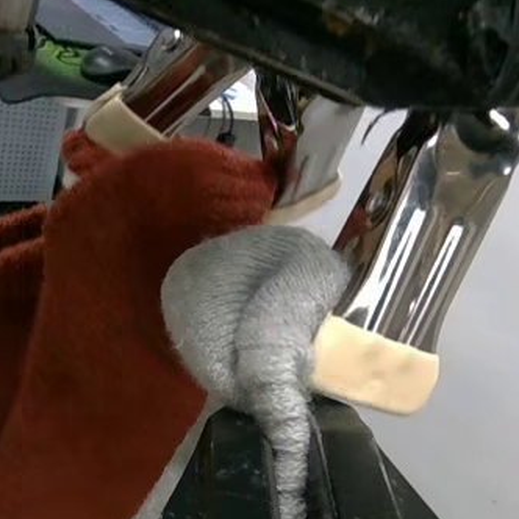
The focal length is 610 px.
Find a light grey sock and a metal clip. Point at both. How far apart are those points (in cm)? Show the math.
Light grey sock: at (250, 294), depth ≈ 8.4 cm
Metal clip: at (182, 72), depth ≈ 13.1 cm
Offset across the image ≈ 5.4 cm
Depth offset = 13.1 − 8.4 = 4.7 cm
Total distance = √(offset across the image² + depth offset²) = √(5.4² + 4.7²) = 7.2 cm
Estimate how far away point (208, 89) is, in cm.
13.4
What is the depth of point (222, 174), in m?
0.112
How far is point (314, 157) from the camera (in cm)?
11.8
